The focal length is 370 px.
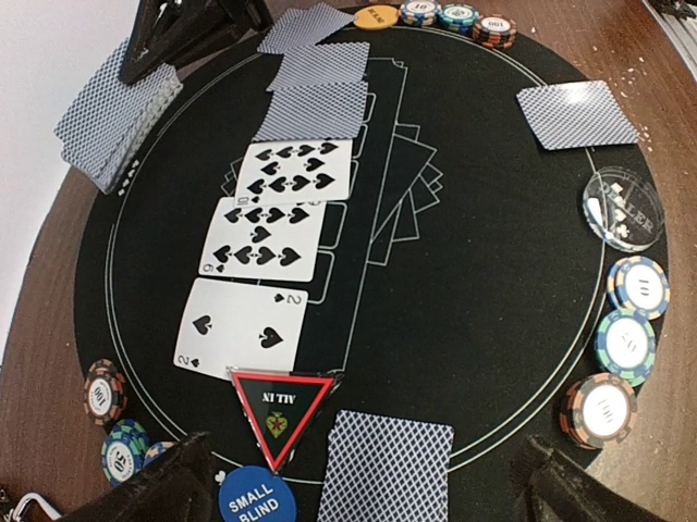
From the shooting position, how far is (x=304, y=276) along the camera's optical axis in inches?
8.72

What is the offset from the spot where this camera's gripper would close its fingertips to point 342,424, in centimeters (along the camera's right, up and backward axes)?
(-0.9, -2.8, -9.0)

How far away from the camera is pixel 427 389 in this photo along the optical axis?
184 mm

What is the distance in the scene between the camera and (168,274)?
0.799 feet

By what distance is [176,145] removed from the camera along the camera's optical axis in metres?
0.296

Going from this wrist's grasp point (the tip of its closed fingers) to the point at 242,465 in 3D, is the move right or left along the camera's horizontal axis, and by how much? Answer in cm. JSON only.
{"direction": "left", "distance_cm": 6.8}

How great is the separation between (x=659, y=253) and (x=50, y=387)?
483mm

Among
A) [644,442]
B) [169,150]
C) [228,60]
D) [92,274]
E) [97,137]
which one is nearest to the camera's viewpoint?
[644,442]

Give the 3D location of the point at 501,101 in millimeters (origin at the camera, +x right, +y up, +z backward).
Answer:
(110, 131, -246)

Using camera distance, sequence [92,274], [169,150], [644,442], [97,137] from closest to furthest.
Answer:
[644,442] → [97,137] → [92,274] → [169,150]

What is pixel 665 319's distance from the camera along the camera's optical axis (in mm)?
170

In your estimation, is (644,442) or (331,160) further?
(331,160)

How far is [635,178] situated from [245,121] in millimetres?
309

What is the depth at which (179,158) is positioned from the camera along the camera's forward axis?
28.9cm

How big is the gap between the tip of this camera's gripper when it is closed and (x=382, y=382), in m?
0.098

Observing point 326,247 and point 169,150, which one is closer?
point 326,247

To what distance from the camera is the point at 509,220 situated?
0.210 metres

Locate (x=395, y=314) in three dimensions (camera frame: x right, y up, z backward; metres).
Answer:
(0.021, -0.024, -0.203)

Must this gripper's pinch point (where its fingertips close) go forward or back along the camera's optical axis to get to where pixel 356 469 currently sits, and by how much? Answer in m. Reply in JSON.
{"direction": "forward", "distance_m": 0.080}

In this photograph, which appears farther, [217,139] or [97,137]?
[217,139]

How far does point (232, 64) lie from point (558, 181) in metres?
0.330

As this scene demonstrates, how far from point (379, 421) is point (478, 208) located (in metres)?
0.139

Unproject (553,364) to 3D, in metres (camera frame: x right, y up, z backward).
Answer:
(0.106, -0.050, -0.175)

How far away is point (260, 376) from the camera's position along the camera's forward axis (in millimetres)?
193

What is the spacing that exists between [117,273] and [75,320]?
0.061 m

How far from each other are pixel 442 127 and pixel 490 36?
4.78 inches

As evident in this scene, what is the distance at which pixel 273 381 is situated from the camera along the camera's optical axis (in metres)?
0.191
